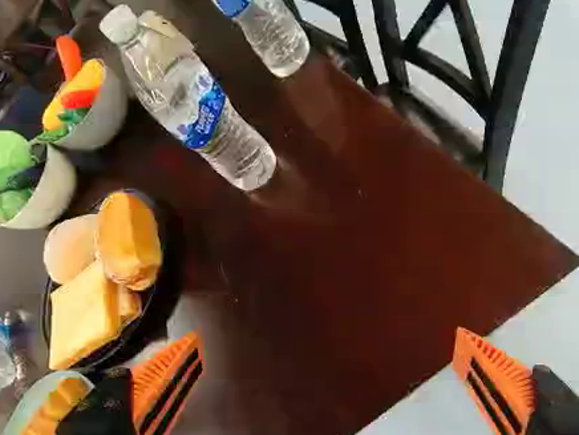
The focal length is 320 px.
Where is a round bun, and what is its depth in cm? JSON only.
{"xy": [71, 248], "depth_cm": 43.9}
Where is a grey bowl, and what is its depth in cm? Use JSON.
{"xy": [101, 124], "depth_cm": 52.5}
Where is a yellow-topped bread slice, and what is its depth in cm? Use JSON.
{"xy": [85, 313], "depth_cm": 39.7}
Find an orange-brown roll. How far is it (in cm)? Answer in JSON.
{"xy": [130, 240], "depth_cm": 38.1}
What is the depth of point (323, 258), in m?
0.325
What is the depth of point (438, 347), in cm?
25.8
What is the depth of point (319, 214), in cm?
34.3
